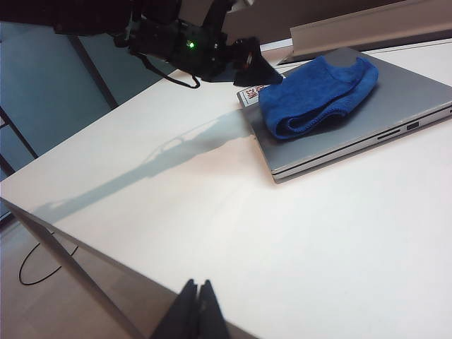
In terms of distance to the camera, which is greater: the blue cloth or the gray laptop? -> the blue cloth
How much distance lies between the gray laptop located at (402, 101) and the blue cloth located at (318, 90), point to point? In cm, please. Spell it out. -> eleven centimetres
